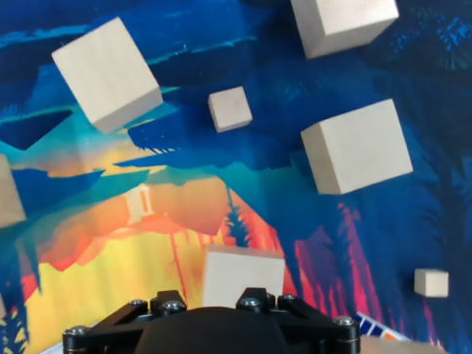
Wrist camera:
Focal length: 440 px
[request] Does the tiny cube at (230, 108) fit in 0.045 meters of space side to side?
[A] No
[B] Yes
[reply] B
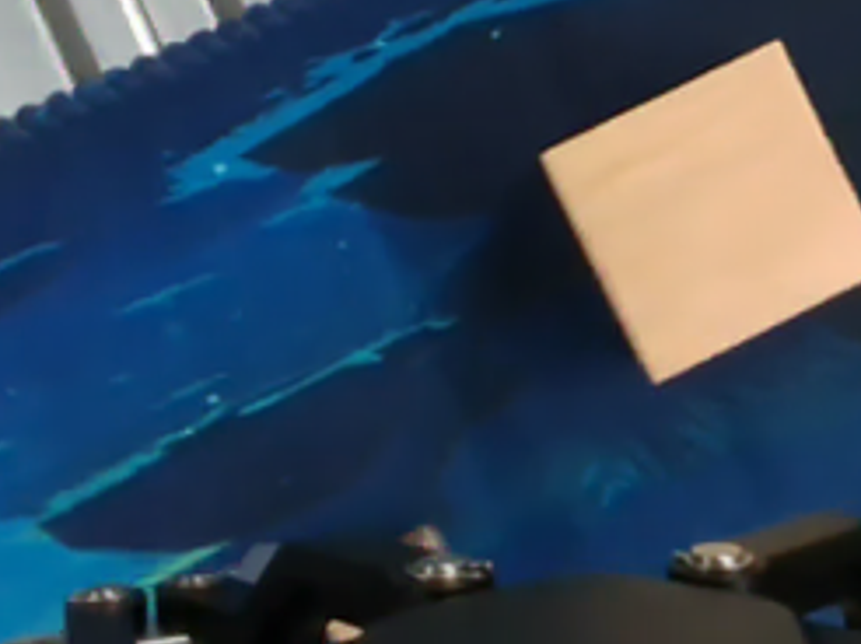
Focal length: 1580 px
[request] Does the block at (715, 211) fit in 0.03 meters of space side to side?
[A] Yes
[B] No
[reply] B
